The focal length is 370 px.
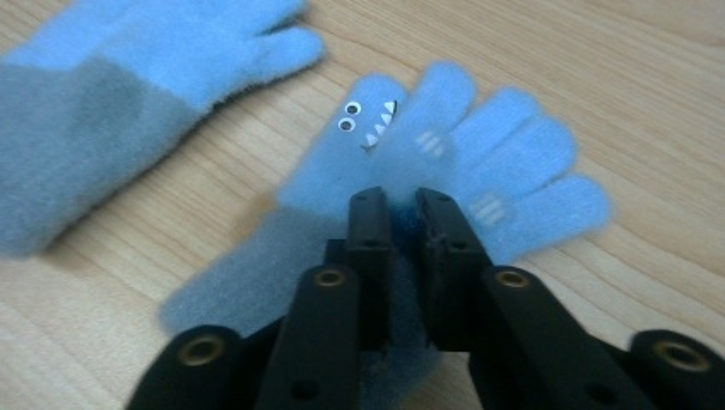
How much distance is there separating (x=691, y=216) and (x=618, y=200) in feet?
0.085

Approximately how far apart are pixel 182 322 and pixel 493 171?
97mm

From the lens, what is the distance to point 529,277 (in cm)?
7.1

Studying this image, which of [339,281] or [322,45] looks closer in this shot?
[339,281]

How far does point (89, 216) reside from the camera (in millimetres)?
112

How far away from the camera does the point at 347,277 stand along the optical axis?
0.229 feet

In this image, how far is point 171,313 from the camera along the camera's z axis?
0.337ft

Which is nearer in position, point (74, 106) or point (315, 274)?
point (315, 274)

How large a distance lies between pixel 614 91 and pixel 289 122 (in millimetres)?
128

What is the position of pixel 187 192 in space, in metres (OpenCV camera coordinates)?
(-0.055, -0.004, 0.117)

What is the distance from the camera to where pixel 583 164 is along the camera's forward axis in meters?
0.131

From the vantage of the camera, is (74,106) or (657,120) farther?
(657,120)

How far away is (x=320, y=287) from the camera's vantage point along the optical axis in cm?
6.7

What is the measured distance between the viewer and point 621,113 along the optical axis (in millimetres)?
142

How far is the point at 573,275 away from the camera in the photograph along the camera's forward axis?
0.116 metres

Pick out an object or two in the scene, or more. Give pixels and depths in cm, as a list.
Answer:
- blue monster-face glove [445,144]: 11.2 cm

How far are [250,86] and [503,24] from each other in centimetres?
10.9

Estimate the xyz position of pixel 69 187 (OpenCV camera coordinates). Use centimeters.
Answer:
(-7.8, -0.5, 9.8)
